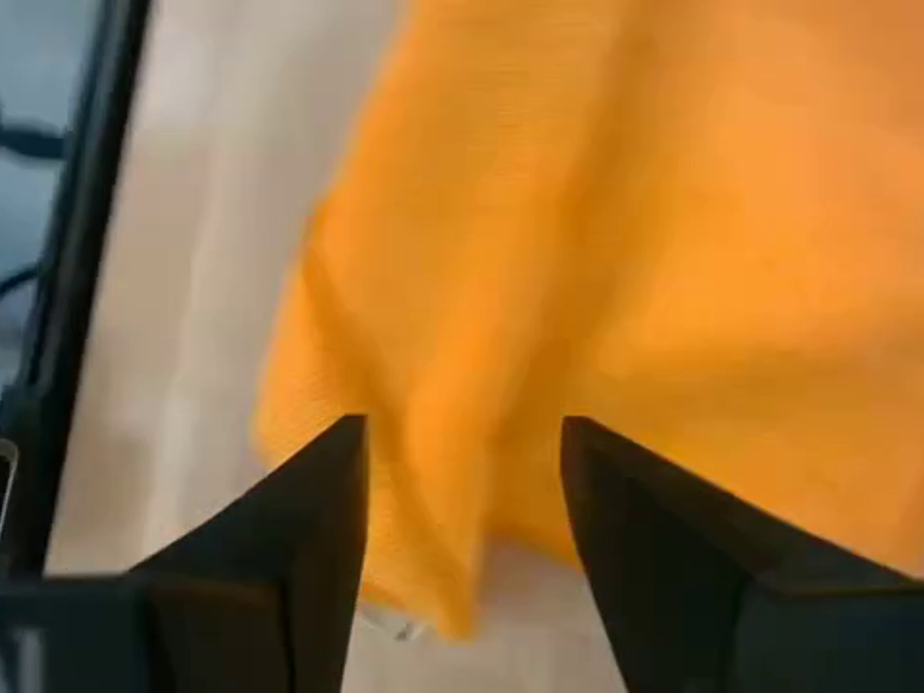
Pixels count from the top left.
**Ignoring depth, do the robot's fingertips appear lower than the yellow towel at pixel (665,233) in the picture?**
yes

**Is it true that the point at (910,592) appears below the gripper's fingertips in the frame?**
yes

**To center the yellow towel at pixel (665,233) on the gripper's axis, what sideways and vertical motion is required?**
right by 0.053 m and up by 0.027 m

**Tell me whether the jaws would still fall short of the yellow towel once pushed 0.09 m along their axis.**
no

